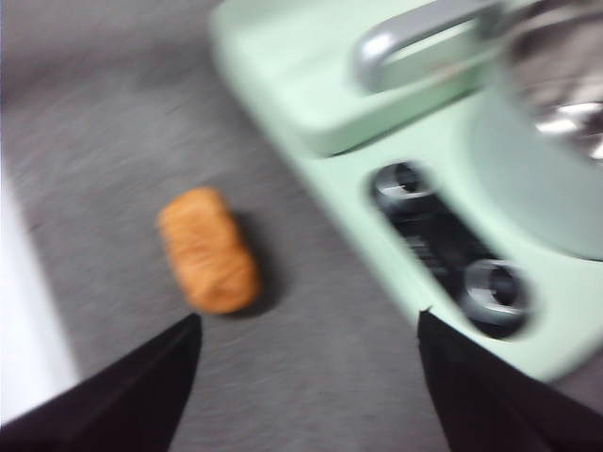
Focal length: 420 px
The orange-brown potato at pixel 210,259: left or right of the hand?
left
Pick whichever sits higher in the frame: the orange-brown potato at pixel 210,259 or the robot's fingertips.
the orange-brown potato at pixel 210,259
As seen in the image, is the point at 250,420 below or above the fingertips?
below
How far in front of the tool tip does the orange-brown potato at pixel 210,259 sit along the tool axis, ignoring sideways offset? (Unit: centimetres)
approximately 15.4 centimetres
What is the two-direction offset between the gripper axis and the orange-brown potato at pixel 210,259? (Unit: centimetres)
6.7 centimetres left and 5.3 centimetres down
